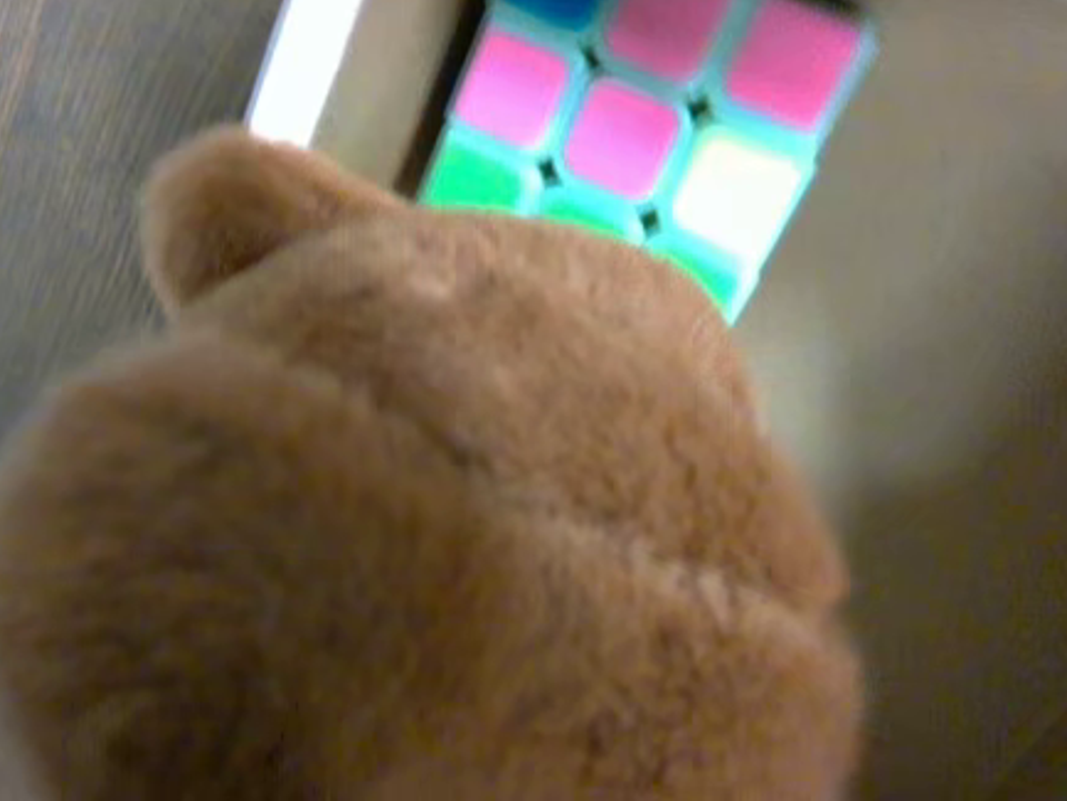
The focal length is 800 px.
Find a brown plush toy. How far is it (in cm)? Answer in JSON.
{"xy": [402, 550], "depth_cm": 6.8}
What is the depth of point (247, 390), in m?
0.073
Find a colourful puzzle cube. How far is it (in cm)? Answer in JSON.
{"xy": [661, 75], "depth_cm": 12.7}
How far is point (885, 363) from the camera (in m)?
0.179
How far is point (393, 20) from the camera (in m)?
0.112
